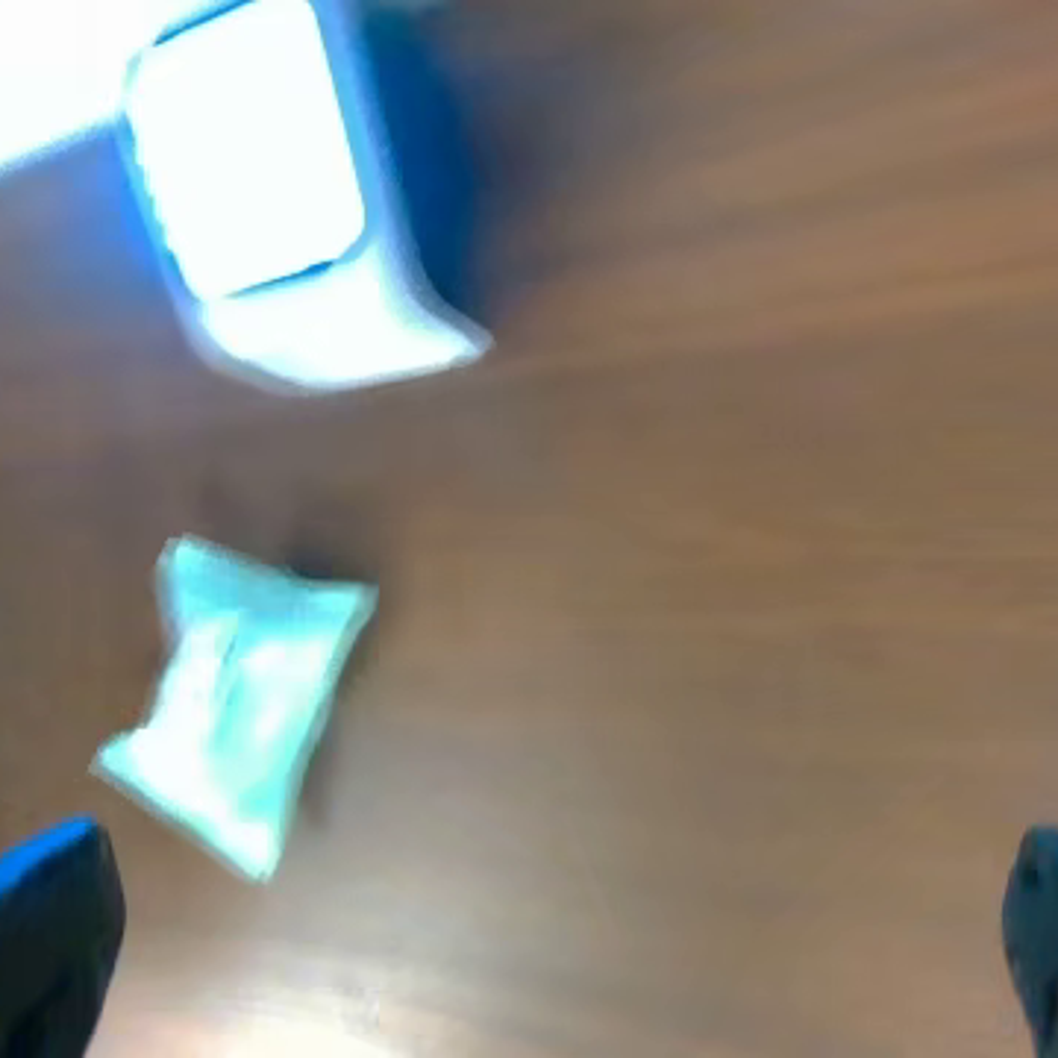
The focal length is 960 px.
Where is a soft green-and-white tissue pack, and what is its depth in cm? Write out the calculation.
Position in the image: (263, 621)
Edges: (176, 822), (272, 569)
Apparent size = √((272 - 176)² + (822 - 569)²) = 271 px
Actual size ≈ 11.2 cm
Depth = focal length · actual size / apparent size = 960 · 11.2 / 271 = 39.7 cm
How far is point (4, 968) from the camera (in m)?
0.076
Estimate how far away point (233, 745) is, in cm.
37.4
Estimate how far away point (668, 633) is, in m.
0.329
